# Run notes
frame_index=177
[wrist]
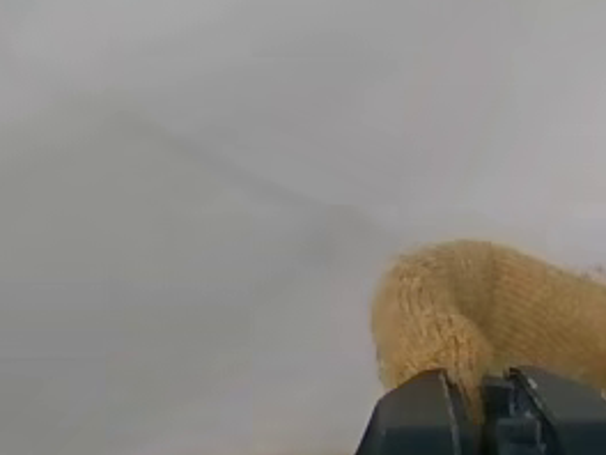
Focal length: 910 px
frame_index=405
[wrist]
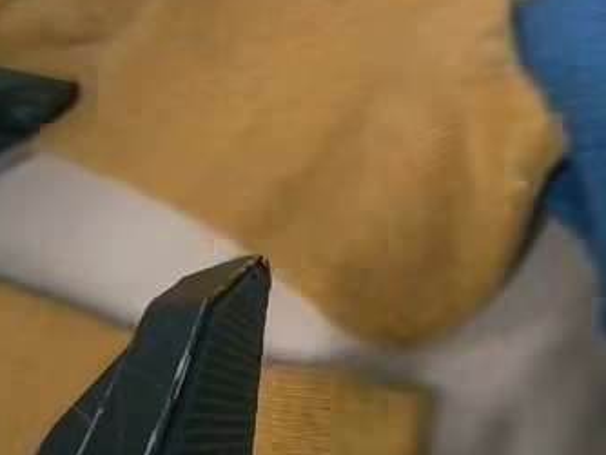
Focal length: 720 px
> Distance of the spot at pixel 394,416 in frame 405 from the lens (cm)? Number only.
12.1
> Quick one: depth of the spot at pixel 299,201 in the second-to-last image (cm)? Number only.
25.9
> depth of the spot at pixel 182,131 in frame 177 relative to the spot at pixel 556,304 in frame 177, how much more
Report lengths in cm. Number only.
18.1
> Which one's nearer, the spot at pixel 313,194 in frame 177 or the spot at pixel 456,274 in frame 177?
spot at pixel 456,274 in frame 177
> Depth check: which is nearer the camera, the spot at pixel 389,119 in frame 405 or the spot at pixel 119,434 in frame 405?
spot at pixel 119,434 in frame 405
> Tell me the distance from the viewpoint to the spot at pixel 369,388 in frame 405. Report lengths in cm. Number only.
12.5
